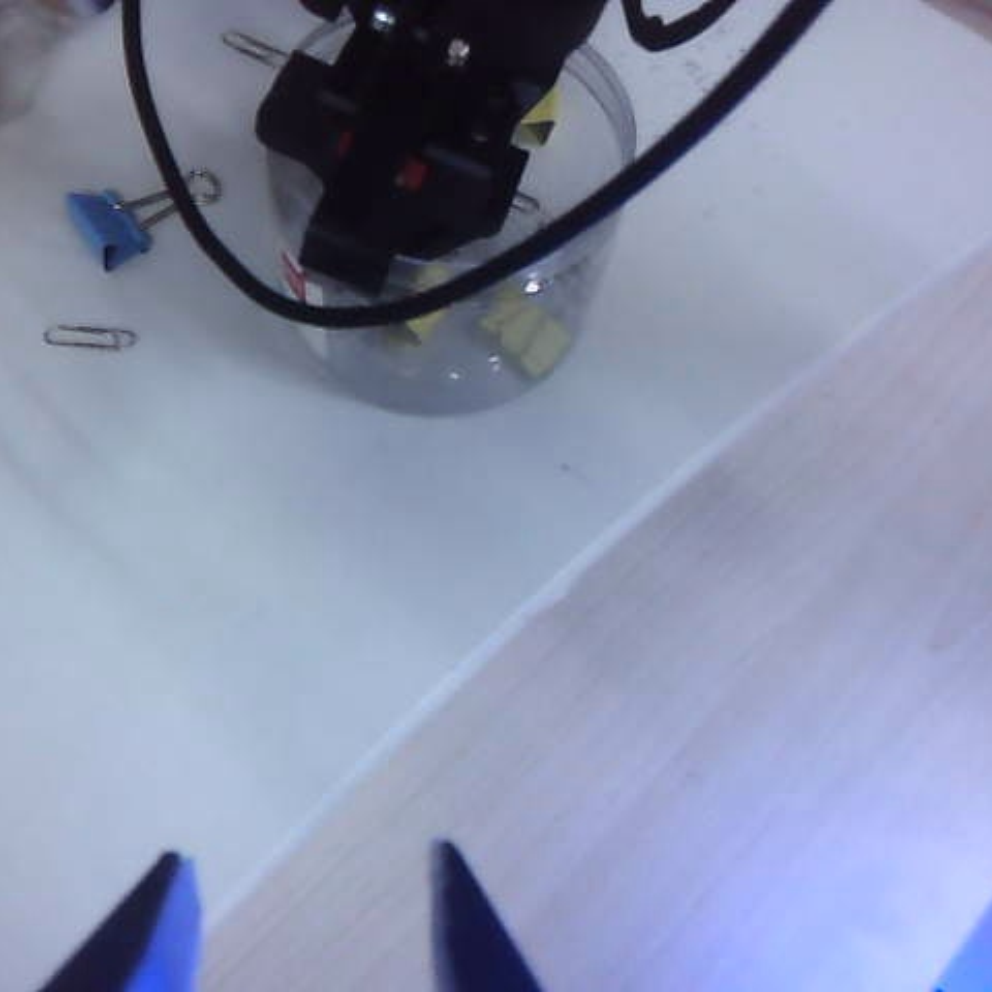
- If you cut the photo in half but wanted to keep the paperclip at (91, 333), which half would you throw away, left or right?
= right
- Would telling the robot to swing its gripper rightward in the camera frame send it toward it or away from it, with respect to the paperclip at (91, 333)?
= away from it
